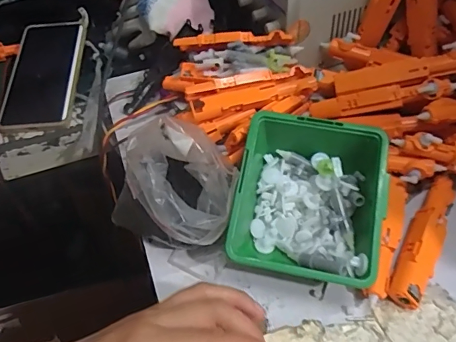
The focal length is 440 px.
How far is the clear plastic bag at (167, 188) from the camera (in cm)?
36.0
